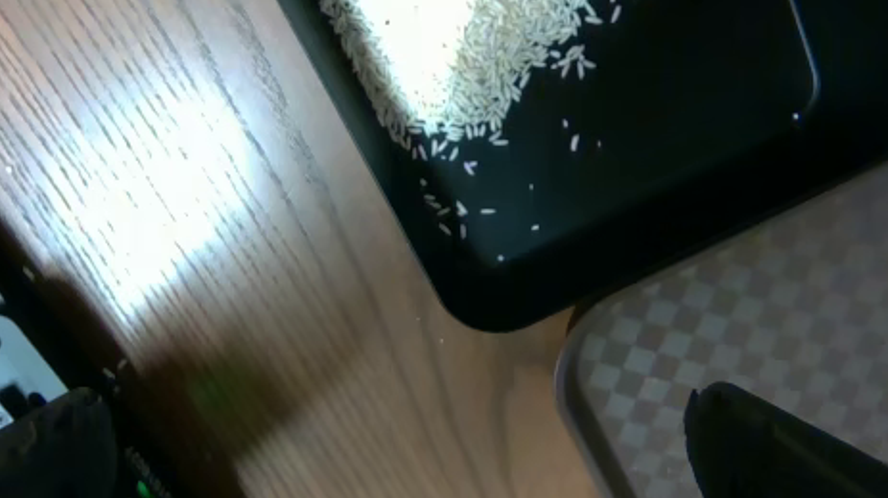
the black tray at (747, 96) depth (cm) = 25
the black tray side relative to gripper (left/right) = right
